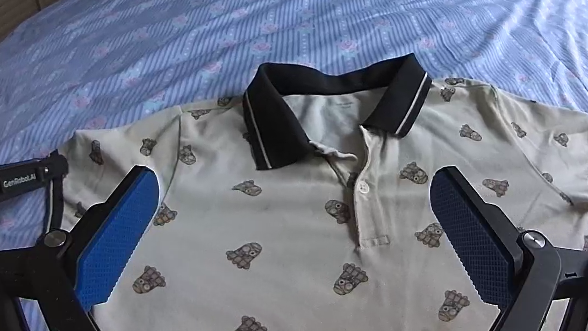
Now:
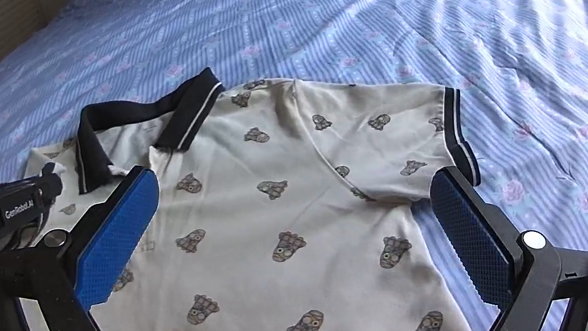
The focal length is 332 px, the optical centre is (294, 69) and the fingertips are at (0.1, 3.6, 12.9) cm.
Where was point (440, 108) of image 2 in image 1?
out of view
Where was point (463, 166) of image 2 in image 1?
out of view
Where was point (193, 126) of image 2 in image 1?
[411, 113]
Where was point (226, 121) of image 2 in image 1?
[436, 113]
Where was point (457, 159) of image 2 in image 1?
out of view
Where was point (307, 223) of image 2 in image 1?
[533, 219]
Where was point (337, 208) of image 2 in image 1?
[552, 208]
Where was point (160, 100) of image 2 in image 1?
[346, 75]
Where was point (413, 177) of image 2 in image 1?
out of view
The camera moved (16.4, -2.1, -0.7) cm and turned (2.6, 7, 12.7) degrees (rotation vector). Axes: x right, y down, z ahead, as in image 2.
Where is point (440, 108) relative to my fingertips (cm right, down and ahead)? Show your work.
In image 1: out of view, so can't triangulate
Depth by eye ≈ 27.5 cm
Right of the camera ≈ 13.0 cm
Down from the camera ≈ 3.5 cm
Offset = (right, down, depth) - fingertips = (13.0, 3.5, 27.5) - (0.1, 3.6, 12.9) = (12.9, -0.1, 14.6) cm
Would closing now pinch that exact spot? no
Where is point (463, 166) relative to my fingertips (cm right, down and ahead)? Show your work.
In image 1: out of view, so can't triangulate
Depth by eye ≈ 19.6 cm
Right of the camera ≈ 11.3 cm
Down from the camera ≈ 6.5 cm
Offset = (right, down, depth) - fingertips = (11.3, 6.5, 19.6) - (0.1, 3.6, 12.9) = (11.2, 2.9, 6.7) cm
Would closing now pinch that exact spot? no
